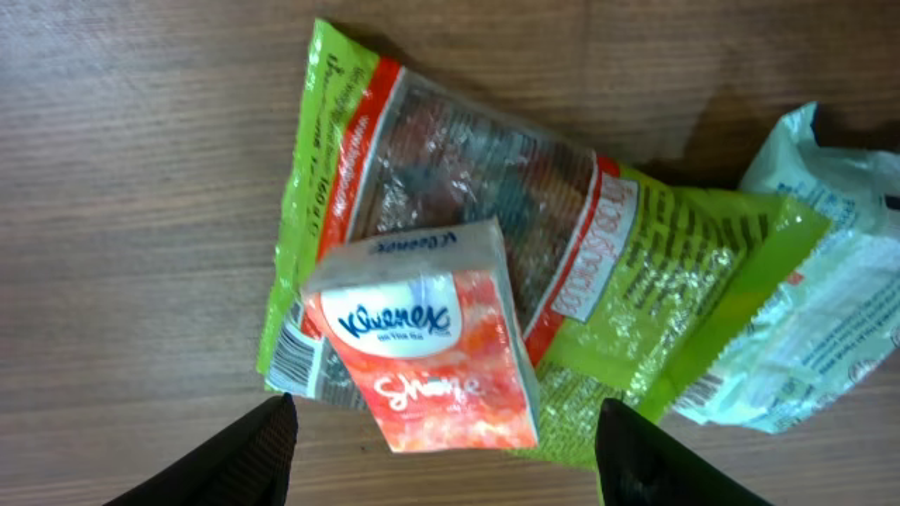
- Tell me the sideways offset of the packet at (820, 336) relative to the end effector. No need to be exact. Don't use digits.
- right: thirteen centimetres
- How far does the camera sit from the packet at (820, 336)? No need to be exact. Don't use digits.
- fifteen centimetres
